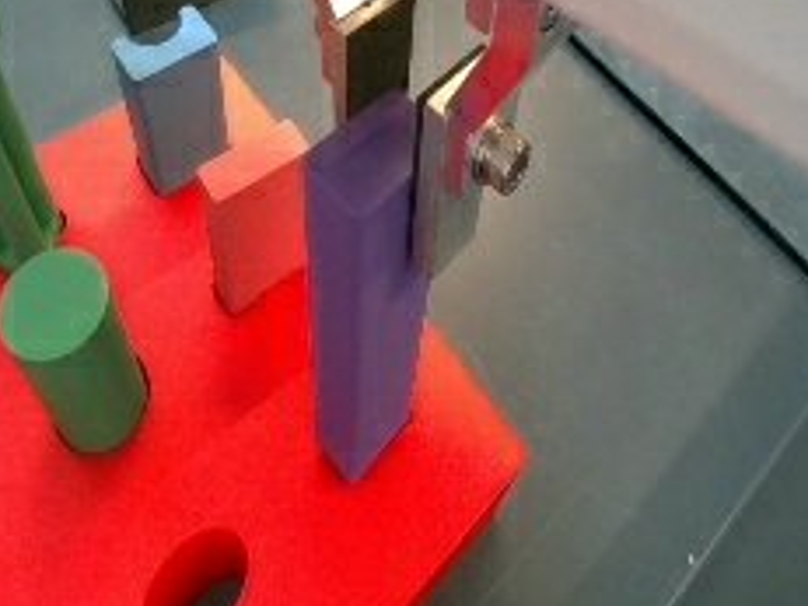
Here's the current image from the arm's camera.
Tell me how far into the scene the purple post at column 365, row 299 sits, measured from the camera.
[a] 14 cm [b] 10 cm

a

How long do you think the purple post at column 365, row 299 is?
[a] 16 cm [b] 10 cm

b

Jaw opening for the purple post at column 365, row 299?
[a] 2 cm [b] 3 cm

b

